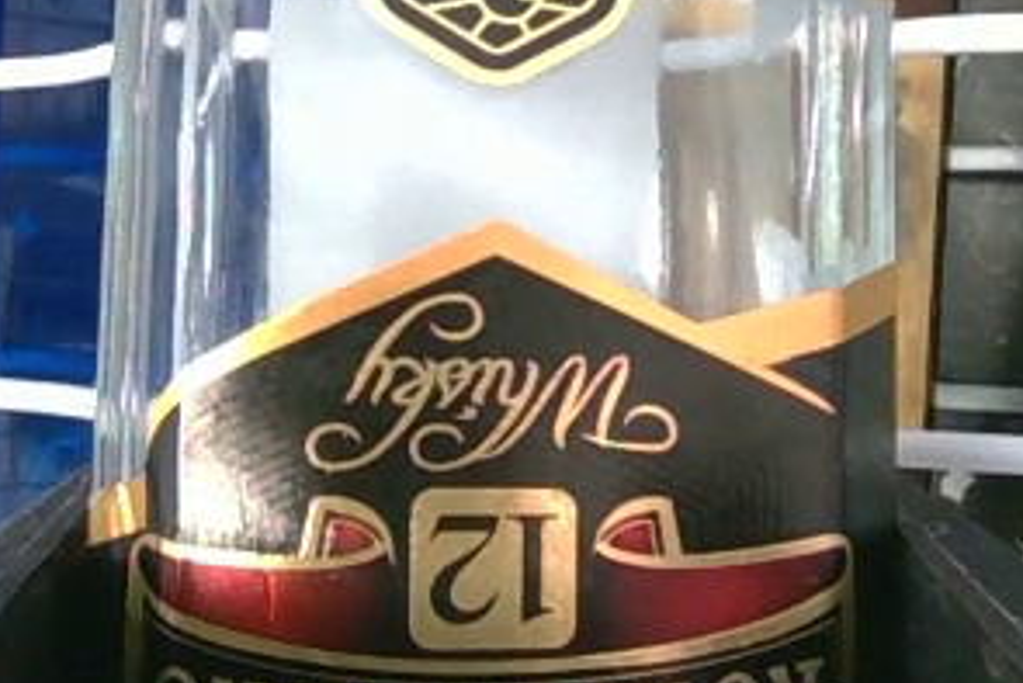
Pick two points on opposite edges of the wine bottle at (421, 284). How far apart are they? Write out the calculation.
True size ≈ 6.1 cm
Endpoints: (107, 275), (891, 298)
Size in pixels = √((891 − 107)² + (298 − 275)²) = 784 px
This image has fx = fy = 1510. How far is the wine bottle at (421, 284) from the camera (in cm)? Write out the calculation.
Depth = focal length × true size ÷ size in pixels = 1510 × 6.1 ÷ 784 = 11.7 cm
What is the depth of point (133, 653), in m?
0.11
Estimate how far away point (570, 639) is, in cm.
10.7
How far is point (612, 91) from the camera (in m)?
0.11
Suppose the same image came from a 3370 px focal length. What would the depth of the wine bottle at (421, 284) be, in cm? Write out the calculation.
Depth = focal length × true size ÷ size in pixels = 3370 × 6.1 ÷ 784 = 26.2 cm
